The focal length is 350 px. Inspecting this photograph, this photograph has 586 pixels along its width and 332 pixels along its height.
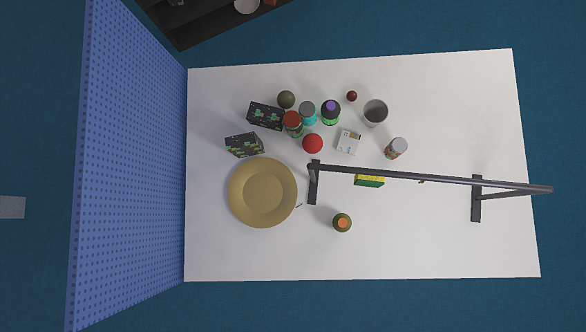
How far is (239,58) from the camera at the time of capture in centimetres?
202.7

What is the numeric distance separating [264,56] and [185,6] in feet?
1.601

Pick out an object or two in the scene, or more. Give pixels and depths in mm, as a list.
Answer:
- ball [285, 99]: 1212 mm
- bottle [341, 222]: 1073 mm
- sponge [369, 180]: 839 mm

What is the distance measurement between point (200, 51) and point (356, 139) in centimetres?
127.9

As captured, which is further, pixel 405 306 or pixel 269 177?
pixel 405 306

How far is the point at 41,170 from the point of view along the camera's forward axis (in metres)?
2.029

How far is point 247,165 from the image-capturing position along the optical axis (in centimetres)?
124.1

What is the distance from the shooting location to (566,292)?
1.704 meters

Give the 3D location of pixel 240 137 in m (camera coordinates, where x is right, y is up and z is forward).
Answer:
(-0.167, 0.089, 1.100)

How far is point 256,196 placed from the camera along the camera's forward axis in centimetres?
123.3

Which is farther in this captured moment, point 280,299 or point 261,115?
point 280,299

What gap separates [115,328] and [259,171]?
1.340 metres

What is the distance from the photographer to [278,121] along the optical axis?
1.194m

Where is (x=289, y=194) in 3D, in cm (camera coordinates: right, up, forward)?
(-1.3, -10.0, 121.6)

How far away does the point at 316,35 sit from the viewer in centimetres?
200.7

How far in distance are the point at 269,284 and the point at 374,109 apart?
43.45 inches

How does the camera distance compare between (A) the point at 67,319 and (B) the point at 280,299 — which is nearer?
(A) the point at 67,319

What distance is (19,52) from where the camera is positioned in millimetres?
2156
